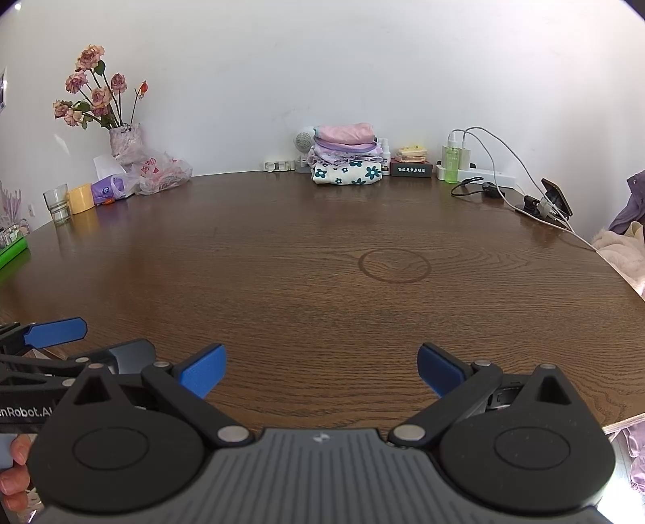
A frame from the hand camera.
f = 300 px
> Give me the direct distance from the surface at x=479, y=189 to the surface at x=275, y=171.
55.0 cm
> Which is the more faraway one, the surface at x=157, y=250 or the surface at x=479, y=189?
The surface at x=479, y=189
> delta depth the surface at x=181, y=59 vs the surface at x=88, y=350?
54.0 cm
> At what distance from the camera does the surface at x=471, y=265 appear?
30.4 cm
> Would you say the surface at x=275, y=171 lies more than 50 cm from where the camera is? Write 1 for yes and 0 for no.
1
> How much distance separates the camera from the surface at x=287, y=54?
70.5 cm
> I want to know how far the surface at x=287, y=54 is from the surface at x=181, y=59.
38.6 cm
